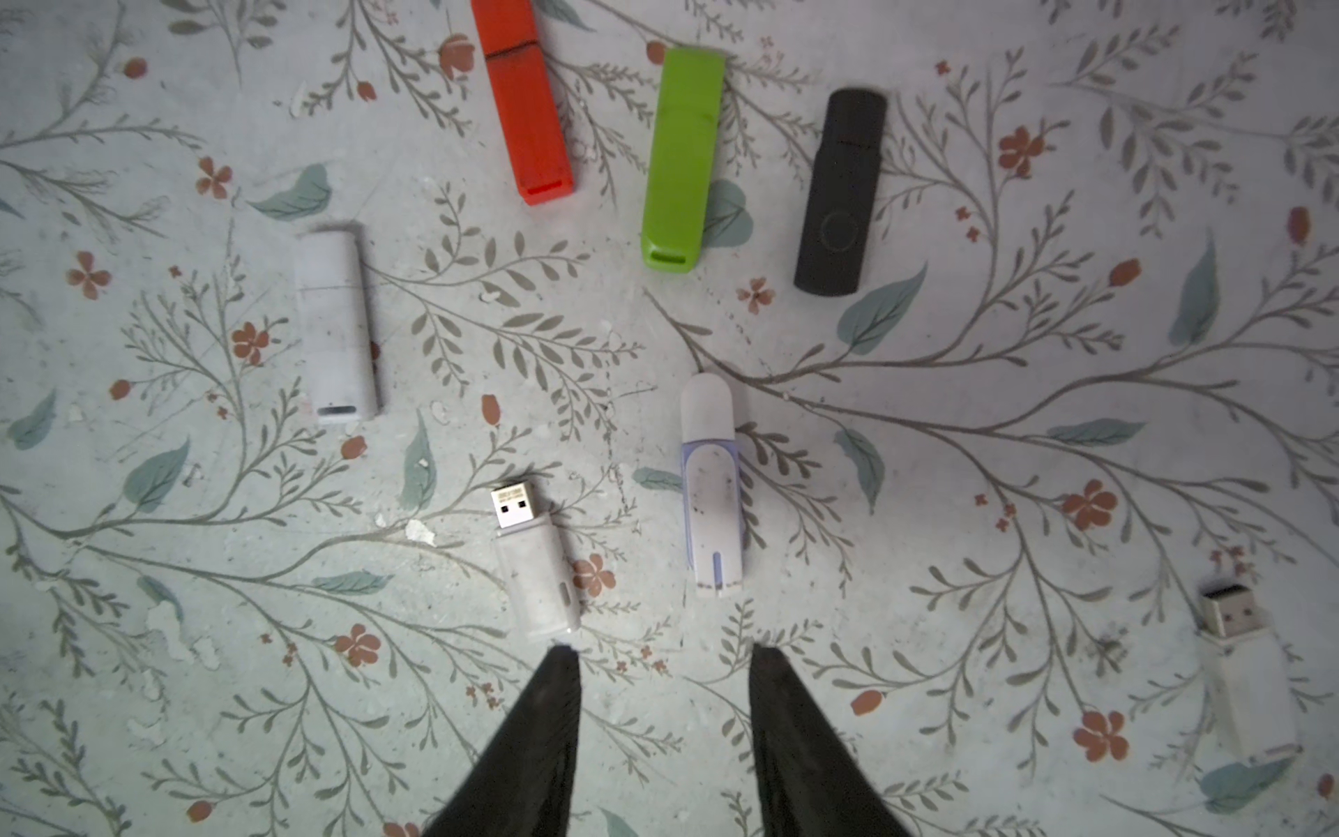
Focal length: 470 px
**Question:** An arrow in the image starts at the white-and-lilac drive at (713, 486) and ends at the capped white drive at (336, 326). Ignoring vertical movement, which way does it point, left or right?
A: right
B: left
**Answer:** B

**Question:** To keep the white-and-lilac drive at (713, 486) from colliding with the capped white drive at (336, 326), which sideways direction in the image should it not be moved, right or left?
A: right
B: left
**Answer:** B

